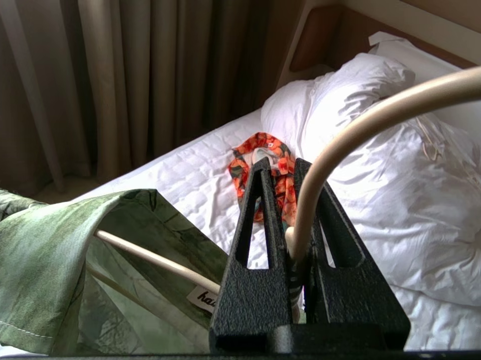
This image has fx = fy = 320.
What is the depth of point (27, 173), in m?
1.69
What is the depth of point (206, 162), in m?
1.18
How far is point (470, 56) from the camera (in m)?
1.26
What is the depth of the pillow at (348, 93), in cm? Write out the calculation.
Actual span ≈ 37.9 cm
Endpoints: (303, 128), (392, 60)
Span in the image = √((392 - 303)² + (128 - 60)²) = 112 px
Distance from the camera = focal length × actual span / span in the image = 320 × 37.9 / 112 = 108.3 cm
